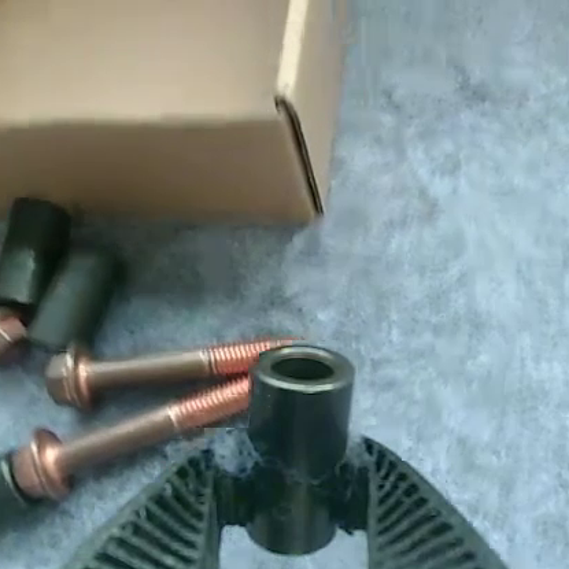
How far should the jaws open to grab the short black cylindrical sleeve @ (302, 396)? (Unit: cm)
1.6 centimeters
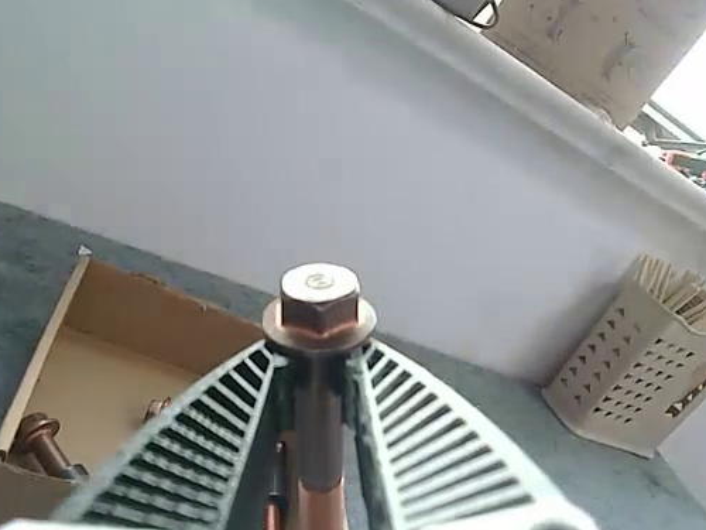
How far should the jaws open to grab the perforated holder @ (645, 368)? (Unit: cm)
11.8 centimeters
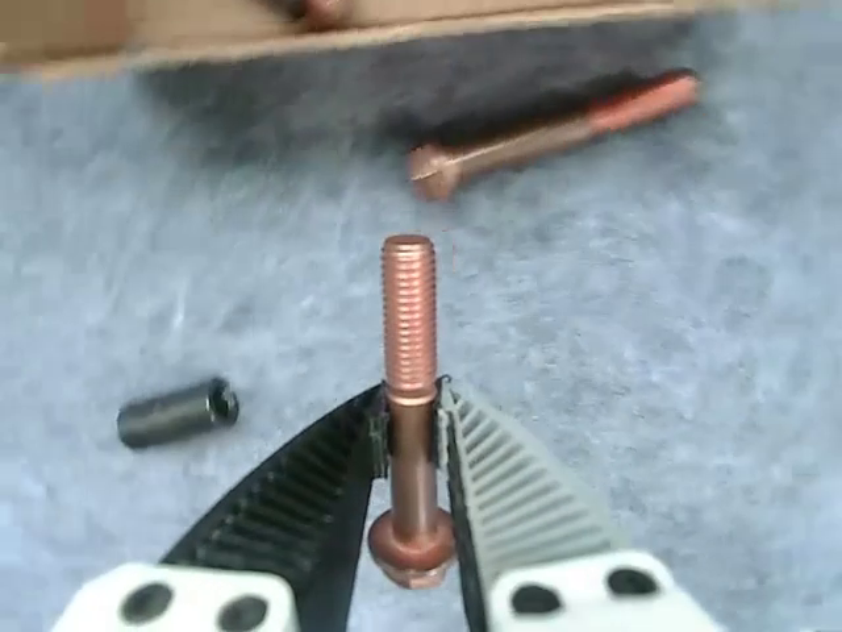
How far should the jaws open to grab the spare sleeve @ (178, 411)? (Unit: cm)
1.6 centimeters
